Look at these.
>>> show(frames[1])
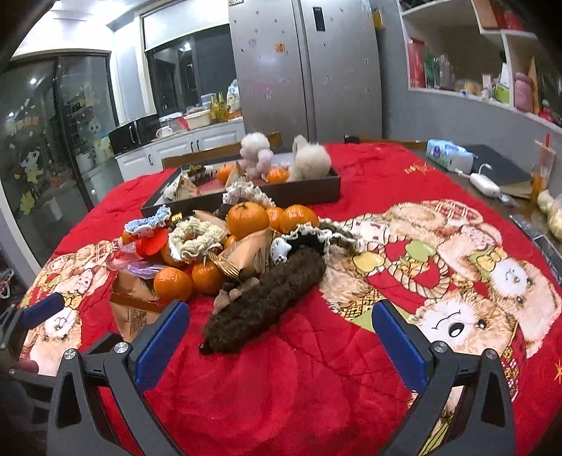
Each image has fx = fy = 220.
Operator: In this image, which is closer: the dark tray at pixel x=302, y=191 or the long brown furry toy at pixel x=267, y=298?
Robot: the long brown furry toy
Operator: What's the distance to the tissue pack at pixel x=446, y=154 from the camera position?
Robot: 41.2 centimeters
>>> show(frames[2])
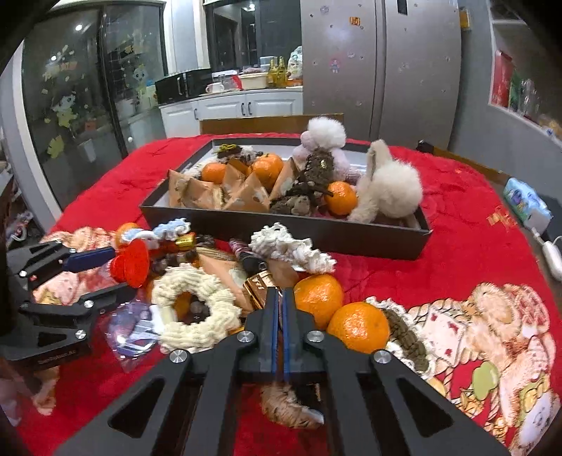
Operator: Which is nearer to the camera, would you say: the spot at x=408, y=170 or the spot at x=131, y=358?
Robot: the spot at x=131, y=358
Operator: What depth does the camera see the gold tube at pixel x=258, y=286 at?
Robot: 13.5 centimeters
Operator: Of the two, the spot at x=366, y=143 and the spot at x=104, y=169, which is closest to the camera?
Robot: the spot at x=366, y=143
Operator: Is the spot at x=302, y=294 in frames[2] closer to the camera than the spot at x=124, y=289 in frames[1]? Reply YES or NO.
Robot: YES
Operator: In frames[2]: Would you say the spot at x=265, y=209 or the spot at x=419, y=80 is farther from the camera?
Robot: the spot at x=419, y=80
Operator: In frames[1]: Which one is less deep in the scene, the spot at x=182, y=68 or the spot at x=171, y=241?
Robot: the spot at x=171, y=241
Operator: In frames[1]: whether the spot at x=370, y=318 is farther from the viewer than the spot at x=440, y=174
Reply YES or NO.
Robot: NO
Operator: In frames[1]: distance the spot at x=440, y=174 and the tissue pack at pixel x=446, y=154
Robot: 12.8 centimeters
